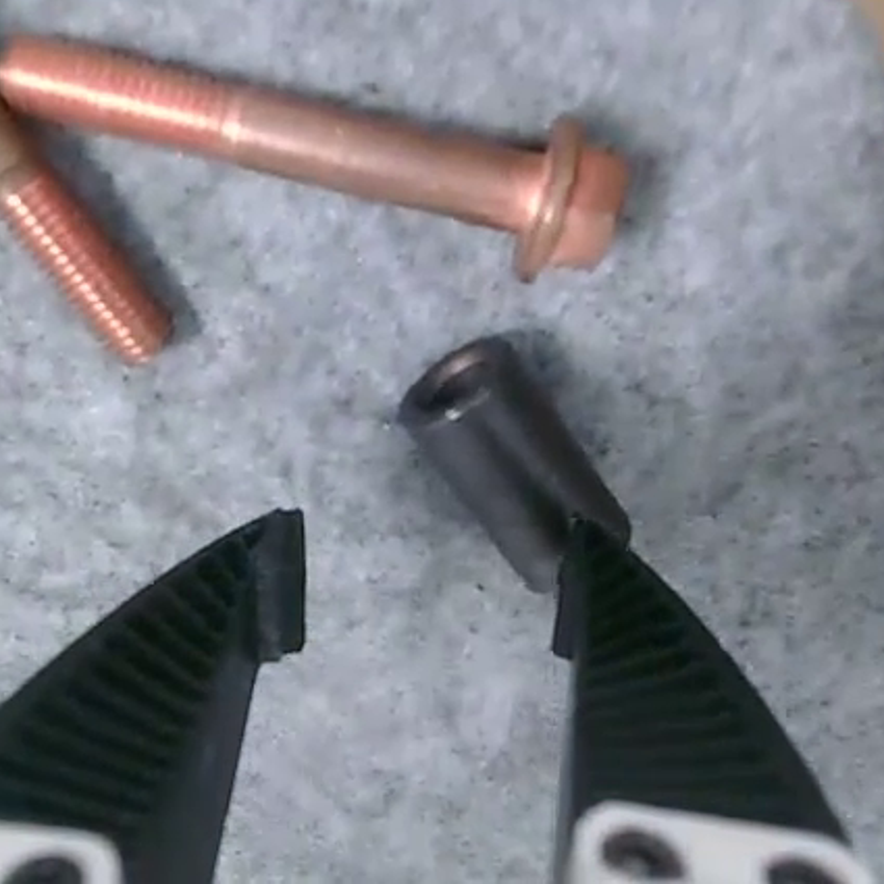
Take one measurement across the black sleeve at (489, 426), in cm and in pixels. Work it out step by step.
Real size ~ 2.9 cm
Opposite edges: (439, 363), (569, 528)
Size in pixels = sqrt((569 - 439)**2 + (528 - 363)**2) = 210 px
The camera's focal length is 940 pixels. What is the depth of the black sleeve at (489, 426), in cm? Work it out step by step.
Depth = focal length * real size / size in pixels = 940 * 2.9 / 210 = 13.0 cm
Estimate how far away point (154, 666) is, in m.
0.098
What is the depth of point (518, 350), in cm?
13.3
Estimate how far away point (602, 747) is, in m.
0.086
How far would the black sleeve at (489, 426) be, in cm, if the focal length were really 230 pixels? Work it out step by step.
Depth = focal length * real size / size in pixels = 230 * 2.9 / 210 = 3.2 cm
